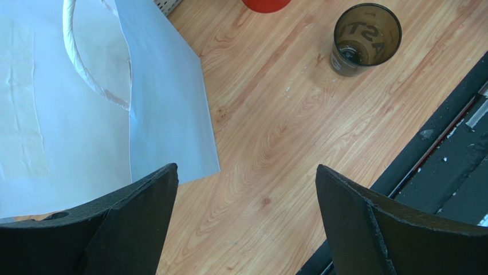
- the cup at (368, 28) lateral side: right
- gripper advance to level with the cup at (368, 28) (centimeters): 29.0
